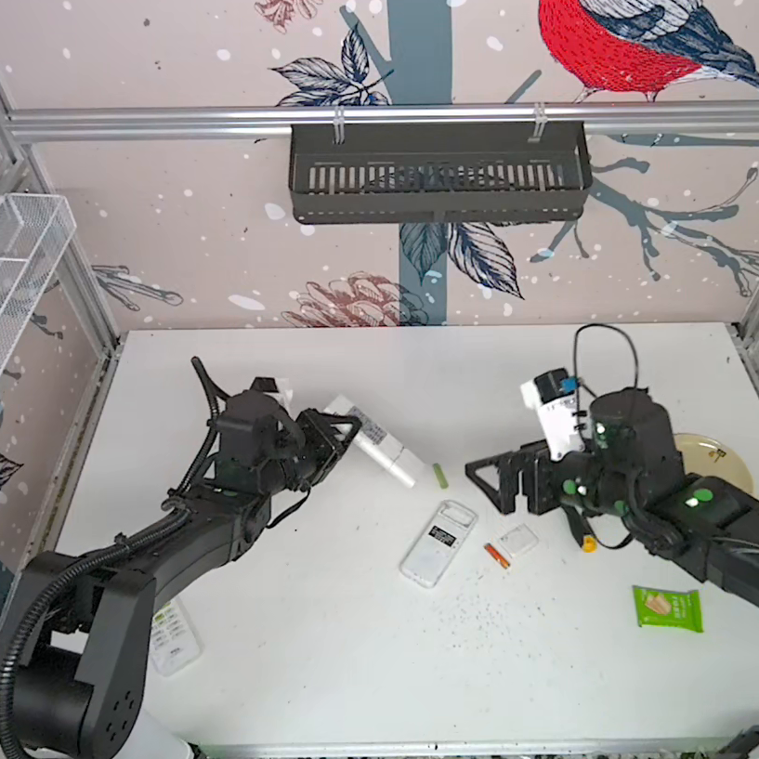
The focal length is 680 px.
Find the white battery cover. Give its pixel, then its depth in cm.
(519, 539), 98.1 cm
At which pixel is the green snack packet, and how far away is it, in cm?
(654, 608), 88.9 cm
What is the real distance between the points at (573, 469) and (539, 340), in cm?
58.3
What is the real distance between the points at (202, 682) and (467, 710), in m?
0.337
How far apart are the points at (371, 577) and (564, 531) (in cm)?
28.5
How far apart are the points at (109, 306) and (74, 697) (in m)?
0.903
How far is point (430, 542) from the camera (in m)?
0.951
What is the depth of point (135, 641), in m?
0.472
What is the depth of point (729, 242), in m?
1.123
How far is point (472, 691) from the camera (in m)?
0.842
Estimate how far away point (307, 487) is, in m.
0.844
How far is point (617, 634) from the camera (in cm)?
88.3
